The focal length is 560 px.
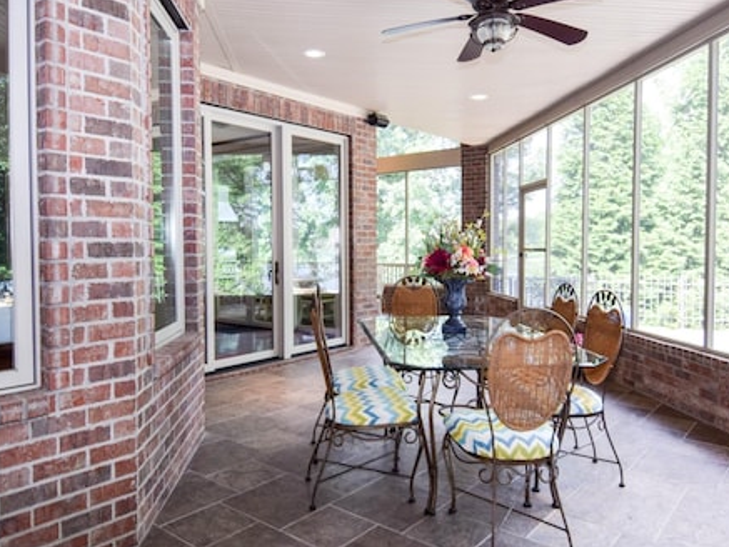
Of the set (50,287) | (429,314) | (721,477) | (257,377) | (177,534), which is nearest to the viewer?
(50,287)

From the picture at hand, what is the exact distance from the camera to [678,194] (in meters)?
4.16

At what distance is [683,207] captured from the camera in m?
4.11

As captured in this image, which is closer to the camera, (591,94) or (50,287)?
(50,287)

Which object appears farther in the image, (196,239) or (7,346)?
(196,239)

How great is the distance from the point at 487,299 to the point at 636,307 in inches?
147

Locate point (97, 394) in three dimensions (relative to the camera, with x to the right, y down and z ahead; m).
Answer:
(-1.00, 0.45, 2.11)

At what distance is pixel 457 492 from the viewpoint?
8.98 ft

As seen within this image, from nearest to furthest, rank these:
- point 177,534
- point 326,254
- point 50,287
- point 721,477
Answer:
point 50,287 → point 177,534 → point 721,477 → point 326,254

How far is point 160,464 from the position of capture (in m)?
2.62

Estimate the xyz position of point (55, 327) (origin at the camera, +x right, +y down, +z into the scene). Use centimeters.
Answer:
(-109, 19, 201)

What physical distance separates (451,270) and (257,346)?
9.71 feet

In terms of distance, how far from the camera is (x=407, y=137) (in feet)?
40.0

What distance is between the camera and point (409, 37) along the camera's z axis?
162 inches

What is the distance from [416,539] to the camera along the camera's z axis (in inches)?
91.6

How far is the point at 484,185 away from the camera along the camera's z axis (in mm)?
8436

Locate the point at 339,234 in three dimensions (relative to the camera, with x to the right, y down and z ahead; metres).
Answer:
(-0.28, -0.45, 6.39)

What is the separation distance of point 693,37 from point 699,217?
1.27 metres

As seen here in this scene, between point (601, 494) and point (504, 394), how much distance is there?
3.35 ft

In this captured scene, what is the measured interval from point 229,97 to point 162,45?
6.72ft

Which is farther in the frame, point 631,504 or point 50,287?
point 631,504

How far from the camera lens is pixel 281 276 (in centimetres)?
575

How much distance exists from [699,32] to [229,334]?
4641 millimetres
